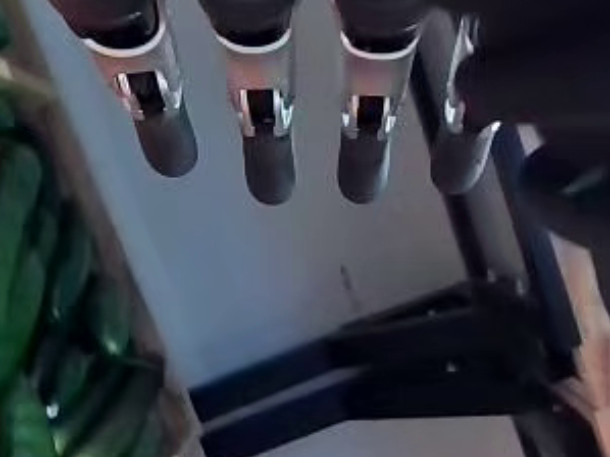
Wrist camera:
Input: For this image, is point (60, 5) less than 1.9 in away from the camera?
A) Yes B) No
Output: B
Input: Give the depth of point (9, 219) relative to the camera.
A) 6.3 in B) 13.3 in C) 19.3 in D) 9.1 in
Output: C
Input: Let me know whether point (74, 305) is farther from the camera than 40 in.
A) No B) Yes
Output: A
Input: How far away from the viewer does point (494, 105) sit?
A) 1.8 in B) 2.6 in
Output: B
